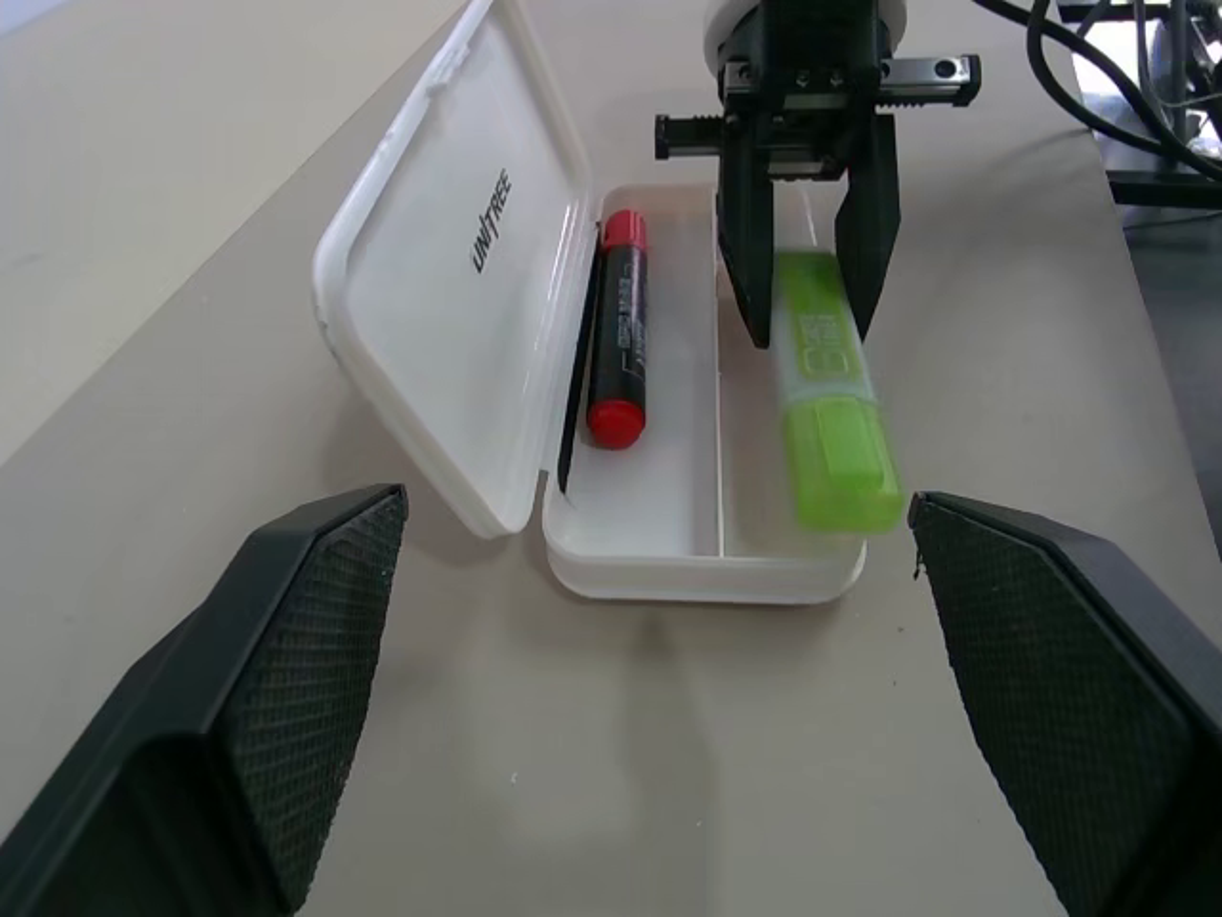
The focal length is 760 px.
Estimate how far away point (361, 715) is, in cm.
8.3
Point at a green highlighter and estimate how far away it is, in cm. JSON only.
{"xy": [842, 469], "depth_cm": 18.5}
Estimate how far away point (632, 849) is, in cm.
15.3
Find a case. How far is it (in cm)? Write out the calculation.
Position in the image: (451, 258)
Opposite edges: (374, 152), (838, 593)
Size in pixels = sqrt((838 - 374)^2 + (593 - 152)^2) = 640 px
True size: about 14.3 cm
Distance from the camera = focal length * true size / size in pixels = 760 * 14.3 / 640 = 17.0 cm
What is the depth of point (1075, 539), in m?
0.075
